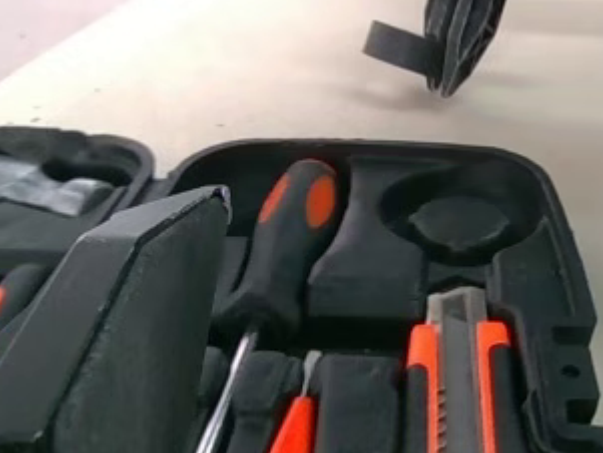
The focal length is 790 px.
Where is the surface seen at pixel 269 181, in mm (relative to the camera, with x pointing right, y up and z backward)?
(-12, 18, -320)

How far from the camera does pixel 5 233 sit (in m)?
0.290

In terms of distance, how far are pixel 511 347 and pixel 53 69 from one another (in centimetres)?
36.2

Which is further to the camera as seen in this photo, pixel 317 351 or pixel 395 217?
pixel 395 217

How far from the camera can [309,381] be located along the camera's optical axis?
0.737 ft

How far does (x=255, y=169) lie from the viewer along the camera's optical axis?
12.70 inches

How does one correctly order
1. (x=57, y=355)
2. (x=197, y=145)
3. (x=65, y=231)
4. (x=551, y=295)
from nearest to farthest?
(x=57, y=355), (x=551, y=295), (x=65, y=231), (x=197, y=145)

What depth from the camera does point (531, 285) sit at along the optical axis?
234mm

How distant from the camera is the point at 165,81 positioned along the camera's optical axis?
0.462m

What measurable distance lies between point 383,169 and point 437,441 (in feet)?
0.445

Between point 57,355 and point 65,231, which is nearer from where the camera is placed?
point 57,355

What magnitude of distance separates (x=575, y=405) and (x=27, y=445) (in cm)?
16.3

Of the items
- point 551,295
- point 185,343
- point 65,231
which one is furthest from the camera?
point 65,231

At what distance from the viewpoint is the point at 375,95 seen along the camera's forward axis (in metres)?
0.425

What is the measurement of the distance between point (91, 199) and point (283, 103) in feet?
0.492

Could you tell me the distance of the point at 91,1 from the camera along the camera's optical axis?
23.42 inches

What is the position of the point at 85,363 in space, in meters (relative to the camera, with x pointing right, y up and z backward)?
(-0.017, -0.011, -0.068)

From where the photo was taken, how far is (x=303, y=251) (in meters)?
0.267

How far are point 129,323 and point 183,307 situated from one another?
0.015 meters

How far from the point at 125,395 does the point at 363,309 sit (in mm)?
177

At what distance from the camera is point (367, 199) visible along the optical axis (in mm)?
289

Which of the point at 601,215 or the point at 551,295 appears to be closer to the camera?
the point at 551,295

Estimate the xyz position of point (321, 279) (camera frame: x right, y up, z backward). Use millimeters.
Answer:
(7, -17, -255)
